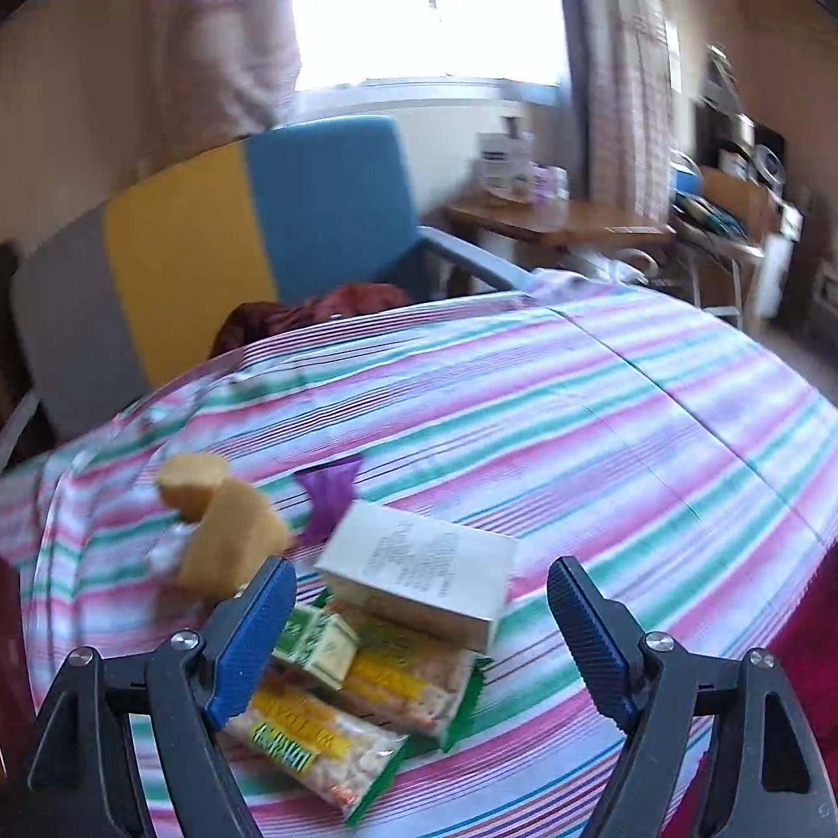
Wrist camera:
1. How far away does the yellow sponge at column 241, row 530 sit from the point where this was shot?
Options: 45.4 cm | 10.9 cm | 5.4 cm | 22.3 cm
22.3 cm
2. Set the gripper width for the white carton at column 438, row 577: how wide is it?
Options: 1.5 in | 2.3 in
2.3 in
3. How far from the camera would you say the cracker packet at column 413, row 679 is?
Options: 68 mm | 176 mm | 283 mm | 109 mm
176 mm
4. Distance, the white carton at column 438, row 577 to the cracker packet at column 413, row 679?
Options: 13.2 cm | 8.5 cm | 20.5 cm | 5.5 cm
5.5 cm
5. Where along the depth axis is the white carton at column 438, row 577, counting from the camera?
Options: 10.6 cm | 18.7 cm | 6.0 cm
18.7 cm
